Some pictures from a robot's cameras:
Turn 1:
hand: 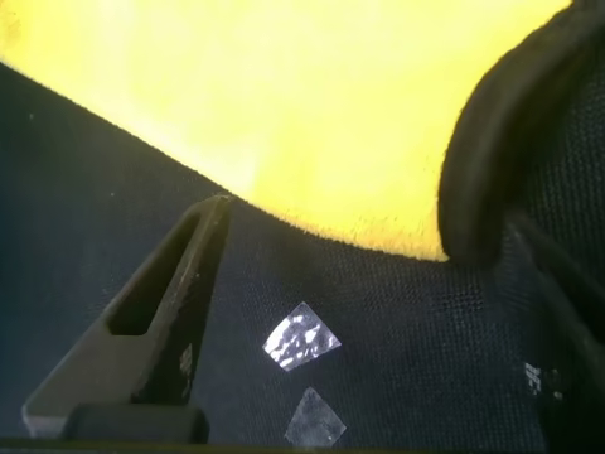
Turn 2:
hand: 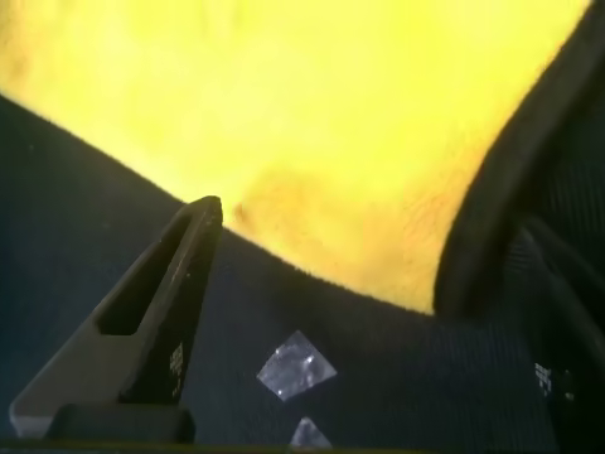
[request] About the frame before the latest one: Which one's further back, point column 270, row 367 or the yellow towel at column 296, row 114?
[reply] Point column 270, row 367
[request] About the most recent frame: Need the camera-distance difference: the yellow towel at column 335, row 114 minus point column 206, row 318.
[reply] About -3.1 centimetres
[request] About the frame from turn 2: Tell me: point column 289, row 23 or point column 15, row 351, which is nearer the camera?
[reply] Point column 289, row 23
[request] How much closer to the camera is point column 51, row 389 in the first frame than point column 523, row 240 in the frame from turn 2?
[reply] 3.7 centimetres
